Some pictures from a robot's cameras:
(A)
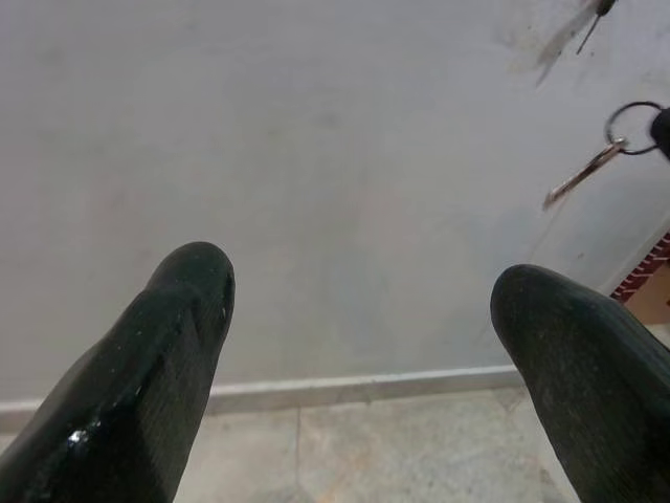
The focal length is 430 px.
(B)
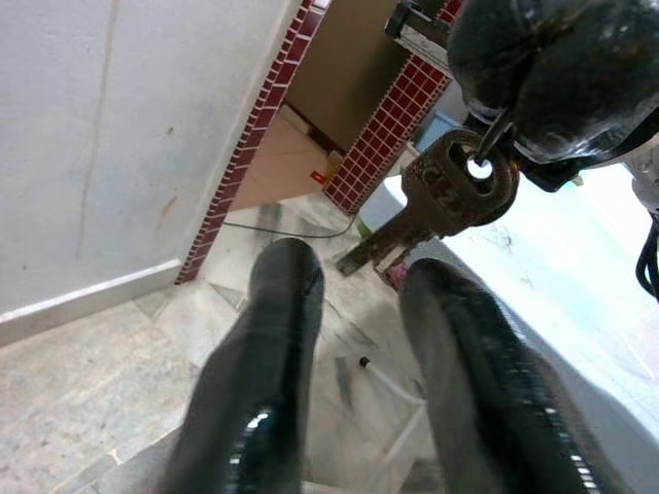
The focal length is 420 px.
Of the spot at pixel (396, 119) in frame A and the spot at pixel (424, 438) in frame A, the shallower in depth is the spot at pixel (396, 119) in frame A.
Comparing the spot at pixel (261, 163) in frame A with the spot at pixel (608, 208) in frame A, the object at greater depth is the spot at pixel (608, 208) in frame A.
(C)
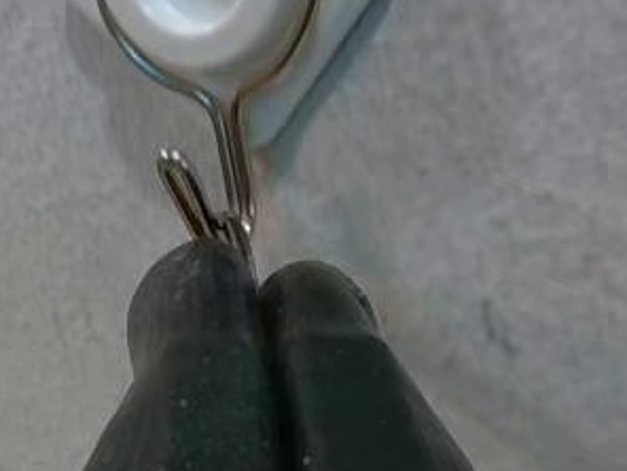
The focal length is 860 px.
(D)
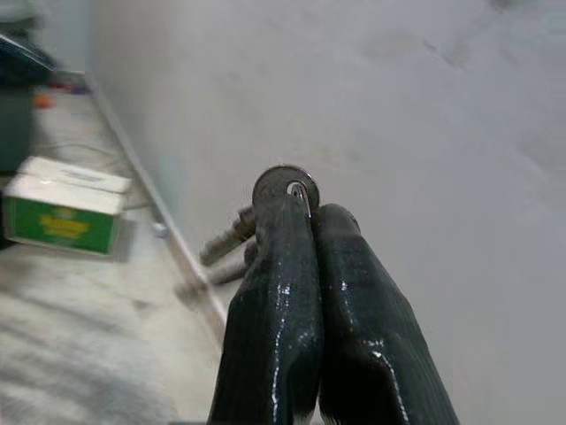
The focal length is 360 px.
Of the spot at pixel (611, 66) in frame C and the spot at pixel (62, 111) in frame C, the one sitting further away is the spot at pixel (62, 111) in frame C.
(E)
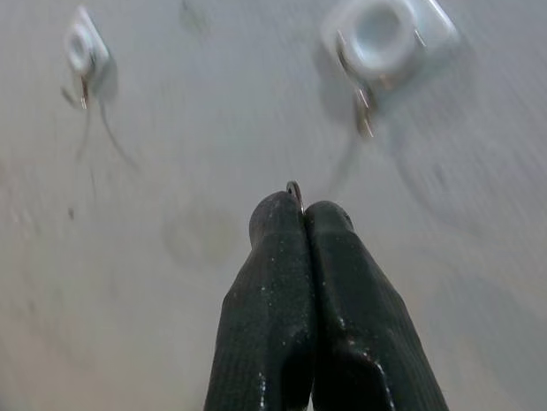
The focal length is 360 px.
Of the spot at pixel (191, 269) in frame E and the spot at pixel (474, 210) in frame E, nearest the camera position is the spot at pixel (474, 210) in frame E.
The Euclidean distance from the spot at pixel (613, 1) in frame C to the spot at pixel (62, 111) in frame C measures 3 in.
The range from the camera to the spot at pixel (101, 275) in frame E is 13 in.
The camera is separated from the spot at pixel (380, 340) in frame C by 4 in.
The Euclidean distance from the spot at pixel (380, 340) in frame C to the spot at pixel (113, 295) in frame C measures 2 in.
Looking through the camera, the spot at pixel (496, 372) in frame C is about 4 in away.
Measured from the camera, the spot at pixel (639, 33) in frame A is 23 in away.
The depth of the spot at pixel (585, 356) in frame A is 3 in.
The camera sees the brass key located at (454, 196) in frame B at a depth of 4 in.
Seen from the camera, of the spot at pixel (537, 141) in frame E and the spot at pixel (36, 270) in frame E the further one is the spot at pixel (36, 270) in frame E.
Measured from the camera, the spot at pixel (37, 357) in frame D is 34 in away.
